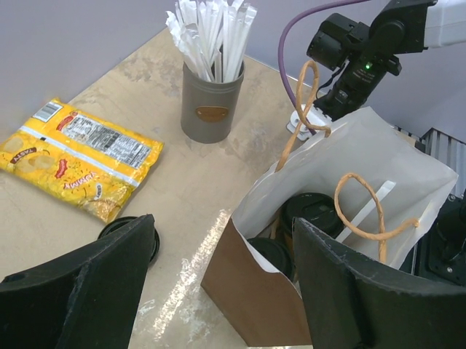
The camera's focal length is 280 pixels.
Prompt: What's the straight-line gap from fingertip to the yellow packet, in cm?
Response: 40.9 cm.

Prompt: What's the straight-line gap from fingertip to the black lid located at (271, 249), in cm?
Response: 22.6 cm.

